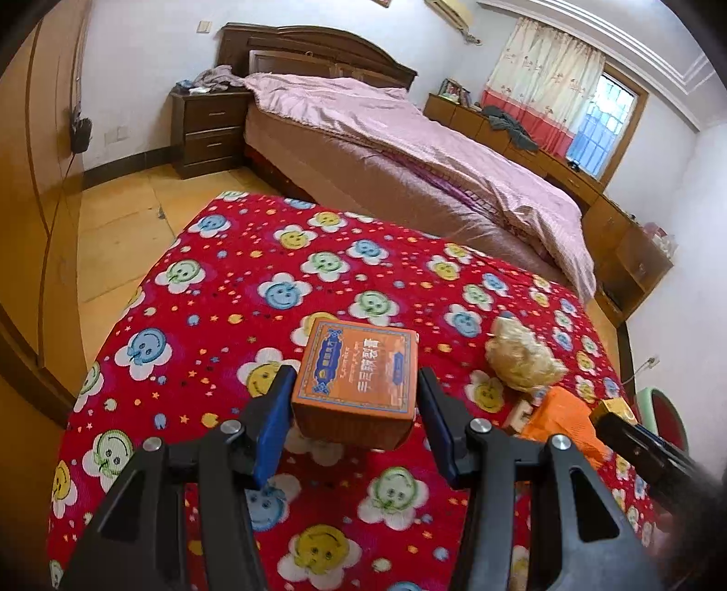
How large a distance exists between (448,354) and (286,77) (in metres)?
2.00

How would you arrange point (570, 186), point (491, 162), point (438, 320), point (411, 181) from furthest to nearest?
point (570, 186) → point (491, 162) → point (411, 181) → point (438, 320)

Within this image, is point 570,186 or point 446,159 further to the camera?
point 570,186

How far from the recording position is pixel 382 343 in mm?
118

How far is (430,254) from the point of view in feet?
1.02

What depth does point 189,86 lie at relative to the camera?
103.7cm

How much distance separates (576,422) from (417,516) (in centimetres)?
15.7

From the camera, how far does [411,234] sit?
0.33 meters

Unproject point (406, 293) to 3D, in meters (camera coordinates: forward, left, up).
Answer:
(0.254, -0.039, 0.002)

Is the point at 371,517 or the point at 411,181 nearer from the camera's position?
the point at 371,517

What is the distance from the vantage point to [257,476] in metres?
0.06

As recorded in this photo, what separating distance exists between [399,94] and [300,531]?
116.29 inches

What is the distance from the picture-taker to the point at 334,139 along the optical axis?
1035 mm

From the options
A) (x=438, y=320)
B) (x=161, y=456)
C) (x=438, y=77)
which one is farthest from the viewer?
(x=438, y=77)

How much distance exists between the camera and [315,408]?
0.10m

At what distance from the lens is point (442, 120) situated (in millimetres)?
2865

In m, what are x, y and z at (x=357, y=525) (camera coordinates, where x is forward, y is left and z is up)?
(0.112, 0.003, -0.120)

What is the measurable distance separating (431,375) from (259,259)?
0.589ft

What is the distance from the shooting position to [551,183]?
92.92 inches

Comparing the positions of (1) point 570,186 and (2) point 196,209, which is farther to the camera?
(1) point 570,186

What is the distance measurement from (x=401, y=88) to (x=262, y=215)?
2.81 metres

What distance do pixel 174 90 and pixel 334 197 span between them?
1.26m

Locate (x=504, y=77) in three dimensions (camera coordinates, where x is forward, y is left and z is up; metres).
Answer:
(2.342, -1.723, 2.647)
